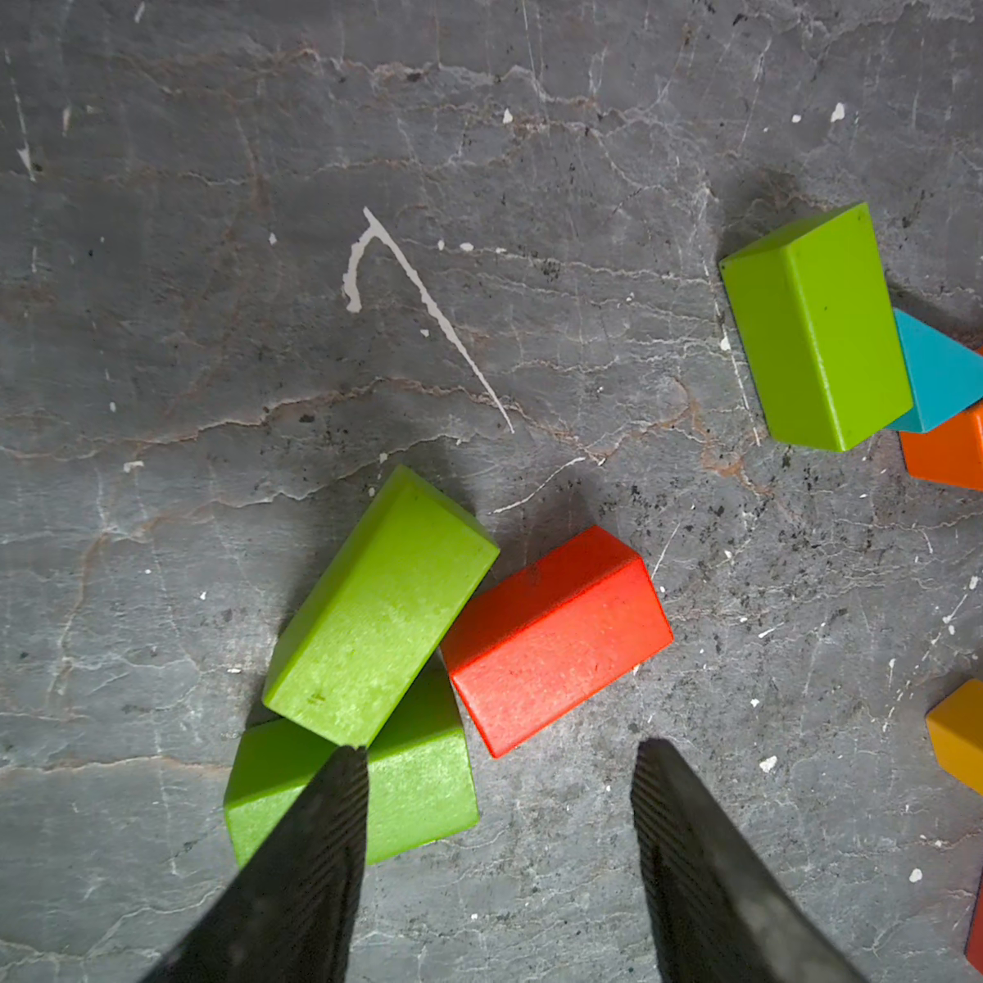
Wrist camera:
distance camera the red block seen at column 565, row 626

0.148 m.

How distant is the green block seen at column 806, row 281 from the red block seen at column 565, row 626?

0.109 m.

So how long's the red block seen at column 565, row 626?

0.059 m.

